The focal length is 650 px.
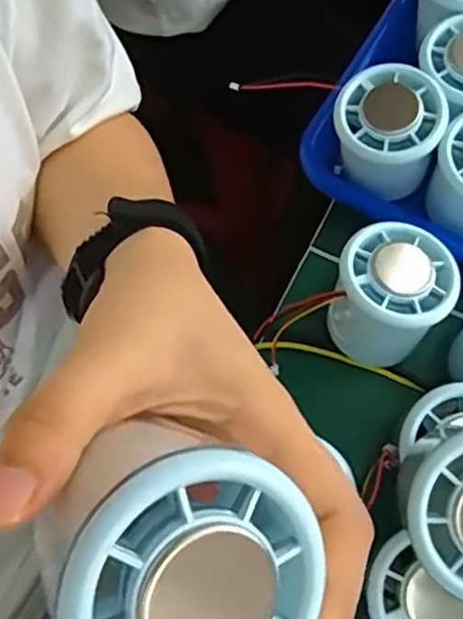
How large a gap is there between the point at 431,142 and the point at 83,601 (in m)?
0.266

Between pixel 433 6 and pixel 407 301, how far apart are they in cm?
17.6

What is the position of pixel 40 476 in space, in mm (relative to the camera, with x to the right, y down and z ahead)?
(-44, 39, 156)

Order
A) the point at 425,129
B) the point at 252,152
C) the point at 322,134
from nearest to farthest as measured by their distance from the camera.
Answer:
1. the point at 425,129
2. the point at 322,134
3. the point at 252,152

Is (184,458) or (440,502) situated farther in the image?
(440,502)

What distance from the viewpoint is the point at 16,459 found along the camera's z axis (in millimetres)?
159

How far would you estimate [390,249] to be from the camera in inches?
11.98

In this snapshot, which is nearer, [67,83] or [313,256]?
[67,83]

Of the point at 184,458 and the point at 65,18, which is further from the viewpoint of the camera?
the point at 65,18

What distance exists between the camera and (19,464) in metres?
0.158

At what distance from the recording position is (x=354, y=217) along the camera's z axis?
1.158ft

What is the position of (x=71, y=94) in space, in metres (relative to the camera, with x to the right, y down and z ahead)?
(-0.079, -0.107, 0.330)

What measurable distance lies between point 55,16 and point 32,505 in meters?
0.232

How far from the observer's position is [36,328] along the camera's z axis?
1.358 ft

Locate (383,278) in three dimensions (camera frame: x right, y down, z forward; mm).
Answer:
(71, -15, 299)

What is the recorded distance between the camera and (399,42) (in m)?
0.393

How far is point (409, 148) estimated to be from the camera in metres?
0.316

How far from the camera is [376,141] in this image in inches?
12.82

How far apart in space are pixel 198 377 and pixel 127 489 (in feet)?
0.190

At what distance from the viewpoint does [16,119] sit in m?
0.309

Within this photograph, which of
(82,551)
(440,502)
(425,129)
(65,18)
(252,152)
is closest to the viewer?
(82,551)

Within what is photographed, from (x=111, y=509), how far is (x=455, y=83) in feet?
0.942

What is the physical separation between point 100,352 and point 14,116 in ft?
0.569
